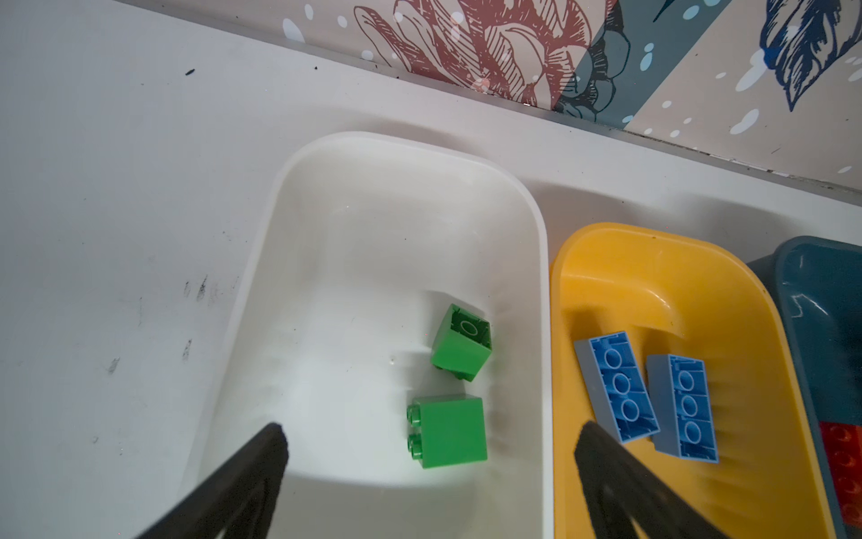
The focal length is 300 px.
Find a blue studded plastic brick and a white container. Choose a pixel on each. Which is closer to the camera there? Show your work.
Blue studded plastic brick: at (624, 412), depth ≈ 21.3 cm
White container: at (402, 229), depth ≈ 23.9 cm
Compare the depths: 21.3 < 23.9
Closer to the camera: blue studded plastic brick
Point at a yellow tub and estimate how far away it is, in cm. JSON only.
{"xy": [648, 283], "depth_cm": 25.0}
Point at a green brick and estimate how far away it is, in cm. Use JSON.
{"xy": [447, 420], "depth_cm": 17.6}
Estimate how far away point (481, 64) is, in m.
0.308
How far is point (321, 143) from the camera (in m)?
0.182
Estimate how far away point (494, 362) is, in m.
0.217
